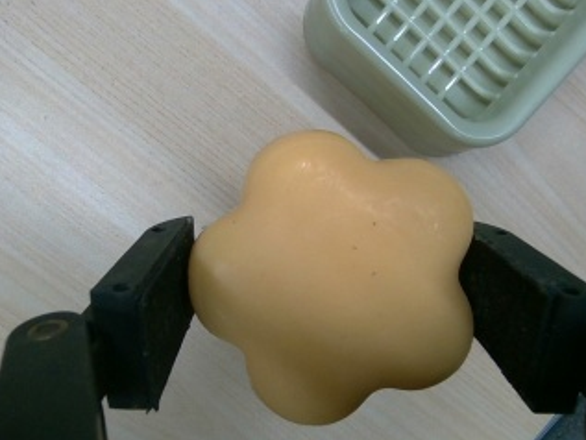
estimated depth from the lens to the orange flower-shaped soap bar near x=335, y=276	7.8 cm
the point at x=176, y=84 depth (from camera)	15.8 cm
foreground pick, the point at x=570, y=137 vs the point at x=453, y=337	The point at x=453, y=337
